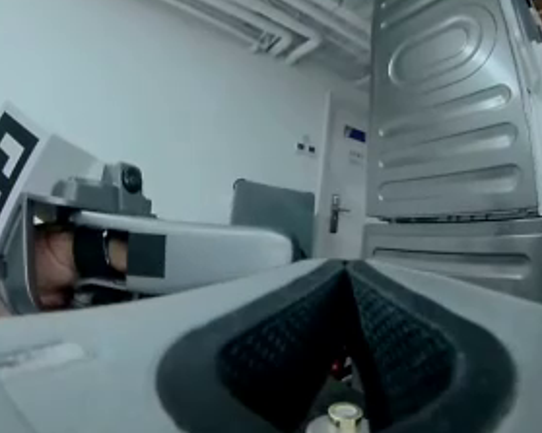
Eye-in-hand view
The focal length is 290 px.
est. distance the surface at 335,99 to the surface at 307,0 (feet): 3.7
est. distance the surface at 420,154 to the surface at 338,18 (feet): 5.5
est. distance the surface at 504,160 to the surface at 263,197 (feet): 5.6
viewer distance to the surface at 420,154 (feet): 2.2
nearer item, the surface at 338,18 vs the surface at 171,255: surface at 171,255
far object the surface at 263,197 vs the surface at 504,160: surface at 263,197
